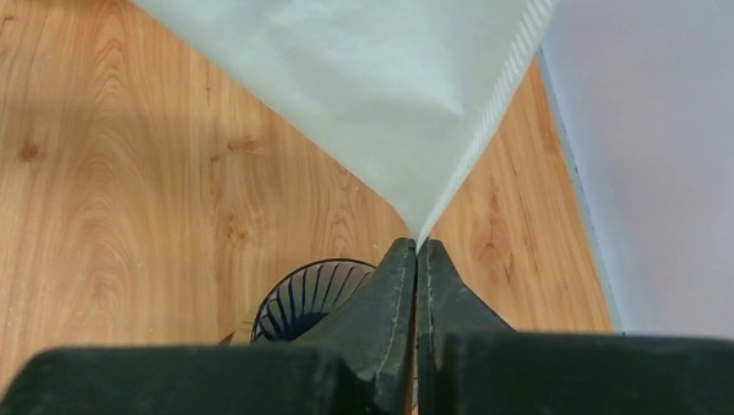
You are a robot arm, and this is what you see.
[request] The surface at column 444, row 158 and the surface at column 429, row 186: distance?
[reply] About 0.8 centimetres, straight-line.
[request] I want to know how far the surface at column 211, row 231 is from the surface at column 624, row 27.
[reply] roughly 55.8 centimetres
[request] Kindly provide the distance between the surface at column 418, row 54 and the surface at column 500, row 228.
[reply] It comes to 49.2 centimetres.
[request] From the camera's point of view, is the surface at column 211, row 231 or the surface at column 500, row 228 farther away?
[reply] The surface at column 500, row 228 is further.
[request] Pick the nearer of the surface at column 444, row 158 and the surface at column 624, row 27.
[reply] The surface at column 444, row 158 is closer to the camera.
